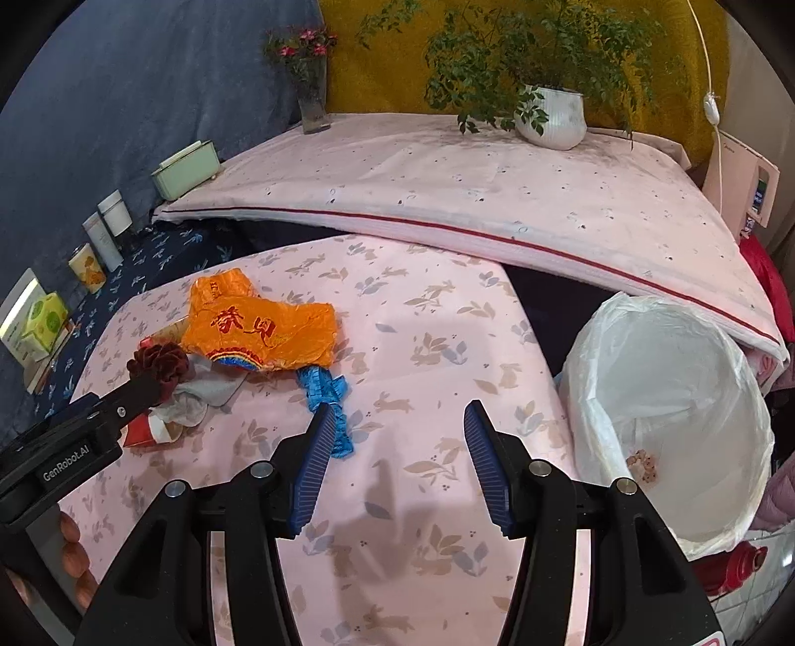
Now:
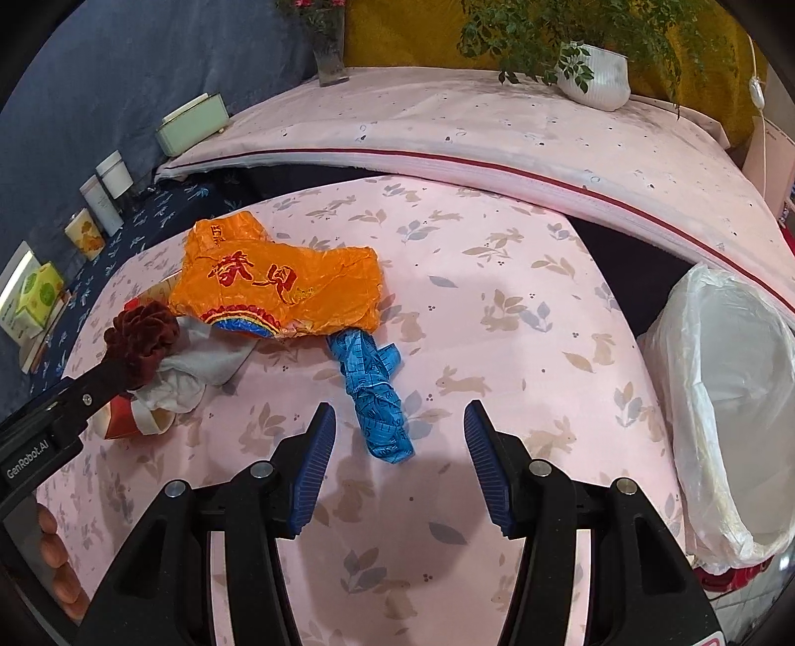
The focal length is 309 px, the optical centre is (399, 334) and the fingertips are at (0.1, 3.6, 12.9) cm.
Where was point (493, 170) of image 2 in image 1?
[435, 229]
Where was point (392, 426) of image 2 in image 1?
[338, 432]
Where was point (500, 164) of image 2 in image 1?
[441, 223]
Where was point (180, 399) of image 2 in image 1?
[188, 416]
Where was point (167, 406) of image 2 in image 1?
[178, 420]
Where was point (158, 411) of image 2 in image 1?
[171, 424]
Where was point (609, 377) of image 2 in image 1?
[512, 397]
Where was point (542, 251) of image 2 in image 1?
[469, 298]
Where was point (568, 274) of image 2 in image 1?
[488, 316]
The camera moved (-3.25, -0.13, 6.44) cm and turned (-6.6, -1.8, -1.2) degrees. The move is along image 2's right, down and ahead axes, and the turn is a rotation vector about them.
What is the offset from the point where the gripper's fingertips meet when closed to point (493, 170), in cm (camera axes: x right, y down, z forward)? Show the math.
In image 1: (435, 229)
Lens distortion: too large to triangulate
Depth ≈ 24.6 cm
Right of the camera ≈ 8.6 cm
Down from the camera ≈ -15.1 cm
Offset = (right, down, depth) − fingertips = (8.6, -15.1, 24.6) − (0.1, 3.6, 12.9) = (8.5, -18.7, 11.7) cm
Between the fingers? no
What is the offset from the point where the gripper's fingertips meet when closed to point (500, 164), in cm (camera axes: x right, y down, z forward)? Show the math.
In image 1: (441, 223)
Lens distortion: too large to triangulate
Depth ≈ 24.2 cm
Right of the camera ≈ 9.3 cm
Down from the camera ≈ -15.6 cm
Offset = (right, down, depth) − fingertips = (9.3, -15.6, 24.2) − (0.1, 3.6, 12.9) = (9.2, -19.2, 11.3) cm
Between the fingers? no
